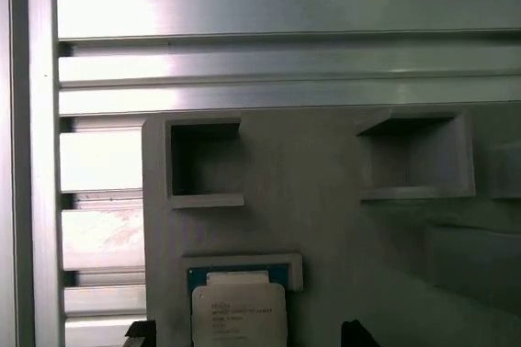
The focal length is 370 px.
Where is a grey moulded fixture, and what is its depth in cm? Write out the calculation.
Position in the image: (415, 149)
Edges: (362, 155), (471, 150)
Size in the image = sqrt((471 - 362)^2 + (155 - 150)^2) = 109 px
True size: about 4.9 cm
Depth = focal length * true size / size in the image = 370 * 4.9 / 109 = 16.6 cm
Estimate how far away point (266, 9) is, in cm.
19.2
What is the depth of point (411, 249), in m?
0.183
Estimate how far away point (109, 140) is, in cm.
18.9
